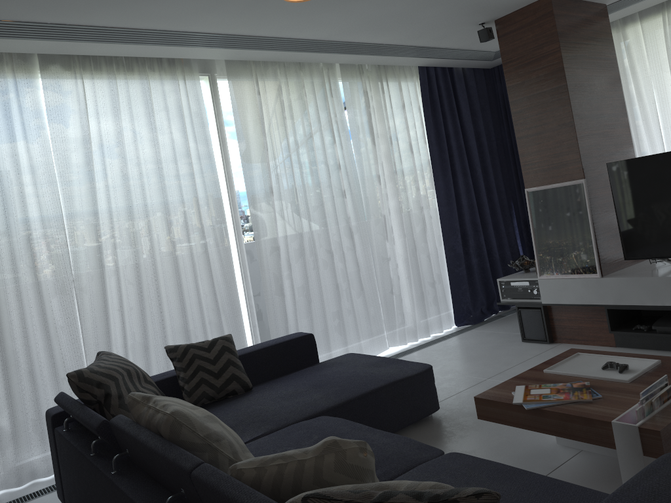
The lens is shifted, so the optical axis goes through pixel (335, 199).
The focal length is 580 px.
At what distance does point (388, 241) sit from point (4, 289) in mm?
3023

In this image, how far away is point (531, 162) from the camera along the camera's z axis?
444 cm

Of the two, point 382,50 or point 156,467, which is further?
point 382,50

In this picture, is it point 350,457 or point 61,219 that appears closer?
point 350,457

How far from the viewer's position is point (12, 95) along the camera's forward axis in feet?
11.8

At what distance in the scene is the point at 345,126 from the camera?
504 cm

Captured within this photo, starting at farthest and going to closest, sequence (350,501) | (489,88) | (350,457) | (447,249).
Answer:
(489,88) > (447,249) > (350,457) > (350,501)

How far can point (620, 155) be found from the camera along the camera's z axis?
14.6ft

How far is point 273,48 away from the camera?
4.28 metres

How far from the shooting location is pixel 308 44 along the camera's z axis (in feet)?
14.2

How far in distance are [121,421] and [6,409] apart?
1.63 metres

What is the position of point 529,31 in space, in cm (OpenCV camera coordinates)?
(145, -126, 432)

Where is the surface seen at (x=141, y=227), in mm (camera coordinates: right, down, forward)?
(-1327, 190, 3968)

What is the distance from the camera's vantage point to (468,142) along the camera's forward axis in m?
5.95

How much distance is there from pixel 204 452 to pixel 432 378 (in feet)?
5.71

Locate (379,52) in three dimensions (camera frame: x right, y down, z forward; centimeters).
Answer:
(37, -125, 490)

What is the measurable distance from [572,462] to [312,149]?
299 centimetres

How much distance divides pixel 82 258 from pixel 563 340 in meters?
3.49

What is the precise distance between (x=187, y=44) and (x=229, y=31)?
33 centimetres

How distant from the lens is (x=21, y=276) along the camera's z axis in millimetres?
3500

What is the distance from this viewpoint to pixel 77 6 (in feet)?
9.97

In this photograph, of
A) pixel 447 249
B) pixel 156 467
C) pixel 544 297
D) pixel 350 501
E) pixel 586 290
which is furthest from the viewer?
pixel 447 249
